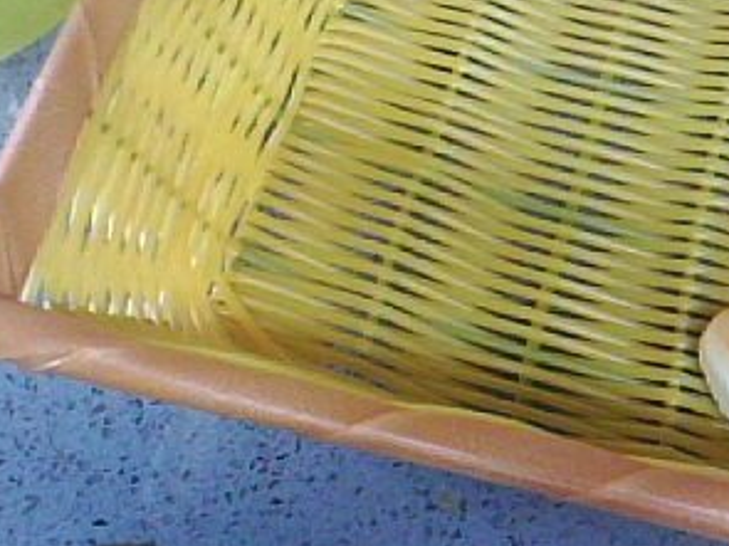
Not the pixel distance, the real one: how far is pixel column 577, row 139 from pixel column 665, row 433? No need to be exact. 8 centimetres
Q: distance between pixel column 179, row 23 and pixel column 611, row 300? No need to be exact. 12 centimetres
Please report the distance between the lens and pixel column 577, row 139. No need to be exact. 31 centimetres
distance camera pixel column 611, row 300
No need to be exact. 29 centimetres
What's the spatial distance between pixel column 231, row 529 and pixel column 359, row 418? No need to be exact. 8 centimetres
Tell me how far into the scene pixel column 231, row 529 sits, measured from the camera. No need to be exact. 28 centimetres
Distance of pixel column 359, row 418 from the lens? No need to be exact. 21 centimetres
